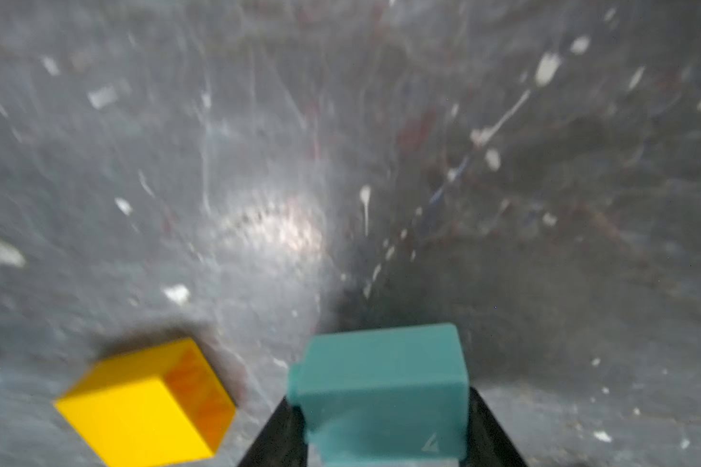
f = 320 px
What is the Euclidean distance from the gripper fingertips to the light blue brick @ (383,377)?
24 millimetres.

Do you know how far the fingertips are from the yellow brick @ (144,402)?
71 millimetres.

